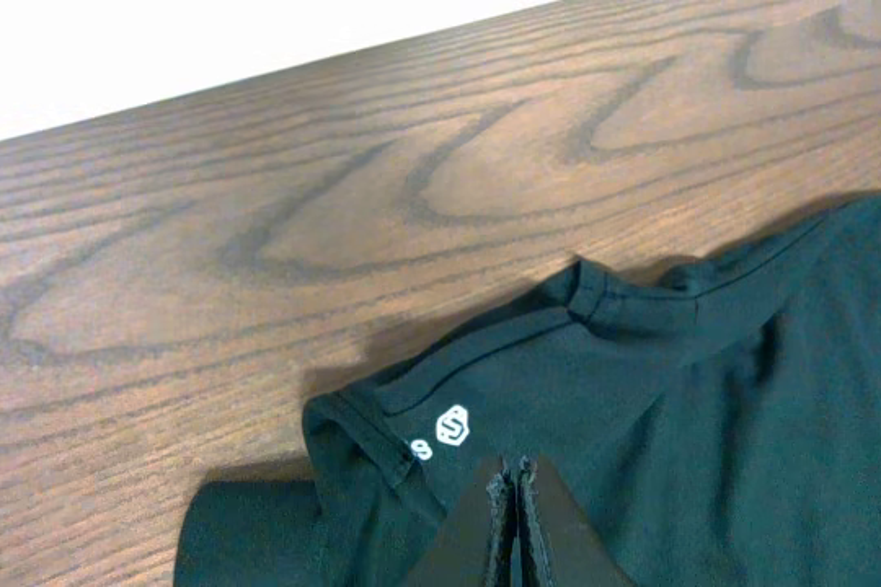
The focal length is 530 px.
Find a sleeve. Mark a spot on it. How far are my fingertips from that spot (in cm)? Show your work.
Where the fingertips would meet: pixel (510, 481), depth ≈ 9.5 cm
Sleeve: pixel (253, 527), depth ≈ 22.9 cm
Forward = object depth - fingertip depth = 22.9 - 9.5 = 13.4 cm
Right of the fingertips ≈ -11.3 cm
Down from the fingertips ≈ 6.8 cm
Total distance = √(forward² + right² + down²) = √(13.4² + (-11.3)² + 6.8²) = 18.8 cm
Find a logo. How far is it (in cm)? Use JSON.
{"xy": [452, 423], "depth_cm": 24.1}
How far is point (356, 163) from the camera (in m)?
0.295
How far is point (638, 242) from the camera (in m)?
0.312
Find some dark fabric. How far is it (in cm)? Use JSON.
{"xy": [775, 405], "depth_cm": 29.5}
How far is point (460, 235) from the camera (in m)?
0.294
